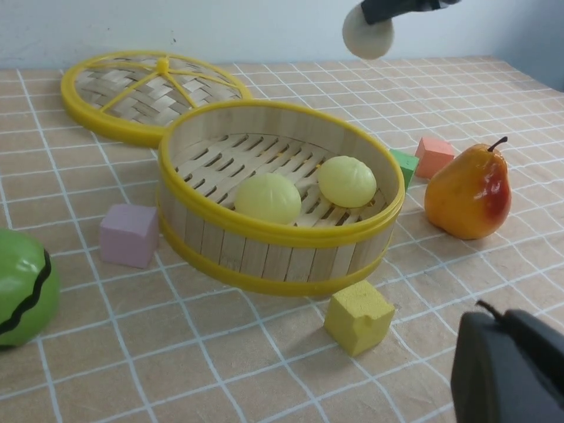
Identify whichever of the spot at column 294, row 406 and the spot at column 463, row 76 lies farther from the camera.
[A] the spot at column 463, row 76
[B] the spot at column 294, row 406
=> A
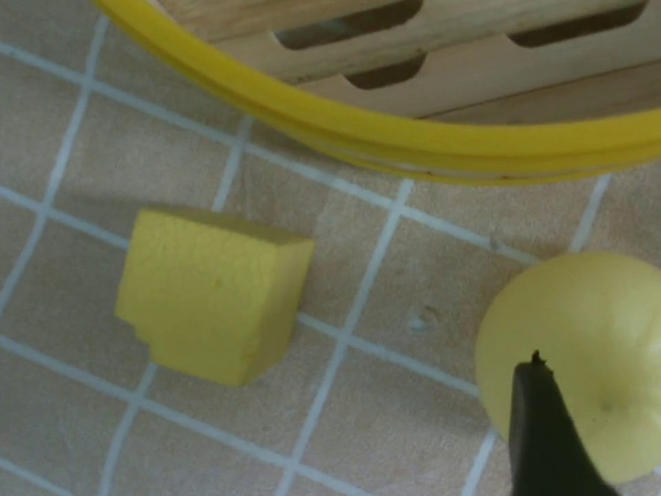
Identify whichever of the spot at column 114, row 178 and the spot at column 521, row 167 lies farther from the camera.
[A] the spot at column 114, row 178
[B] the spot at column 521, row 167
=> A
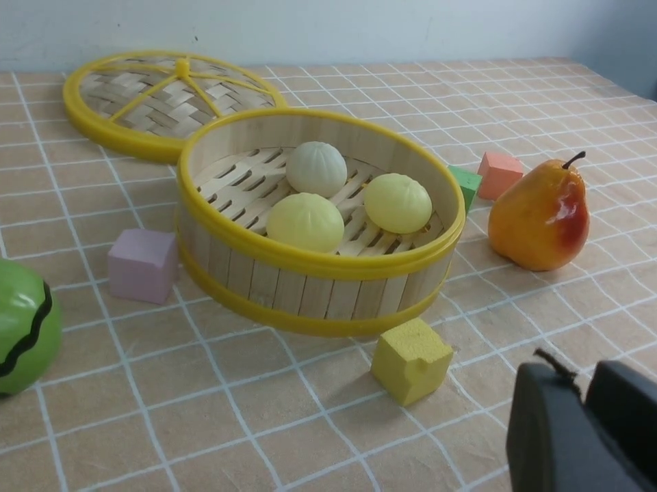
Identify whichever of the spot at column 14, row 465 and the spot at column 340, row 124 lies farther from the camera.
[A] the spot at column 340, row 124
[B] the spot at column 14, row 465
=> A
